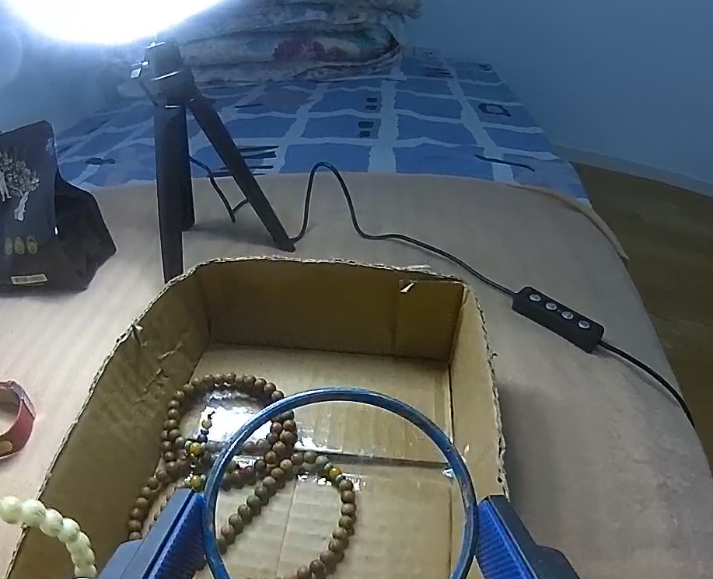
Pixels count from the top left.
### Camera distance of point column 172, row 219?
33.6 cm.

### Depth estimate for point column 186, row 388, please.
25.0 cm.

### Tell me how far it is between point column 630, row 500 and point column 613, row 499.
1.2 cm.

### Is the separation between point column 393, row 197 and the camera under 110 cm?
Yep.

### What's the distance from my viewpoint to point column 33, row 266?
35.4 cm.

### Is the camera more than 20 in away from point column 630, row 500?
Nope.

